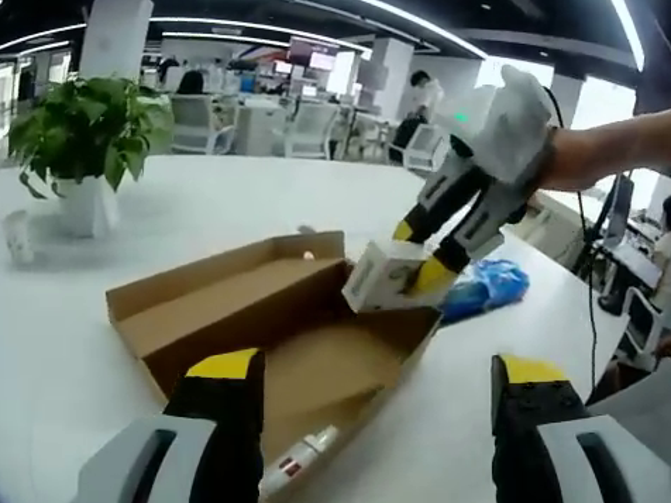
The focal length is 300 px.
Input: What's the spatial distance between the open cardboard shoe box located at (x=260, y=327) and the blue bag located at (x=488, y=282)? Report lengths in centimetres.
Output: 39.1 centimeters
Input: From where the camera sits, does the open cardboard shoe box located at (x=260, y=327) lie nearer than the white printed carton located at (x=384, y=279)? Return a boolean.
Output: False
Input: Distance of point (x=351, y=278) from the lens? Report lengths in centimetres.
Output: 25.8 centimeters
Input: what depth is the blue bag located at (x=488, y=282) at
Report lengths in centimetres.
Output: 48.2 centimeters
Input: Which has the larger depth value, point (x=255, y=354) or point (x=269, y=138)?
Output: Point (x=269, y=138)
